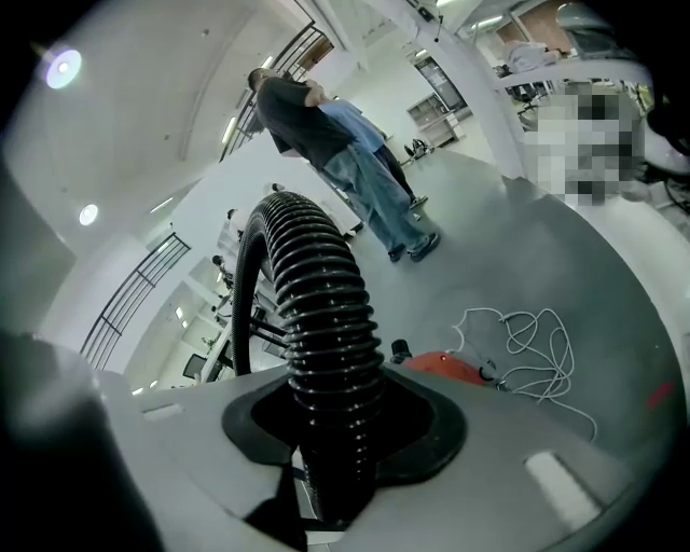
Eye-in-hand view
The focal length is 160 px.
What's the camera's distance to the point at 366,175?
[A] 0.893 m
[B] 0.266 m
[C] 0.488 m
A
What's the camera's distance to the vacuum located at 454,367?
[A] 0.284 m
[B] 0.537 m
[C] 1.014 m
A
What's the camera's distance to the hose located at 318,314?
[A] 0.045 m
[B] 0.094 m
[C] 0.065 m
C
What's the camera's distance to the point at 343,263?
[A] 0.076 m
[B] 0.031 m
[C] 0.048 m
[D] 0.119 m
A
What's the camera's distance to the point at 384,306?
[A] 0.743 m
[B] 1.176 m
B
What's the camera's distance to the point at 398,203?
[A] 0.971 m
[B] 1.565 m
A
